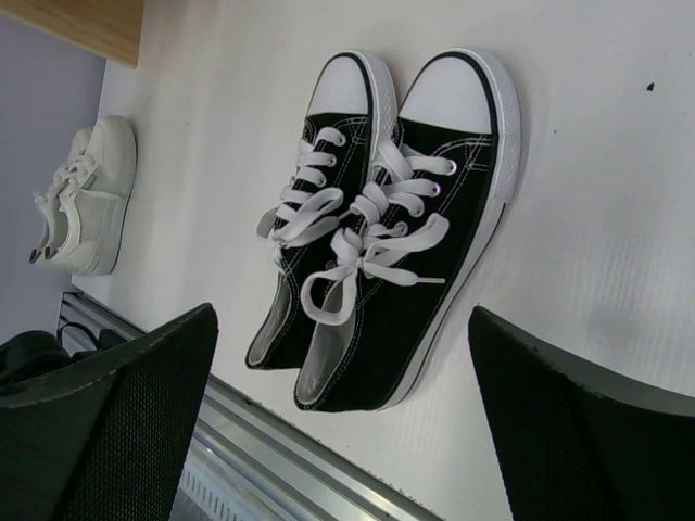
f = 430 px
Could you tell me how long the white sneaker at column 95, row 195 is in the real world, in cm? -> 23.9 cm
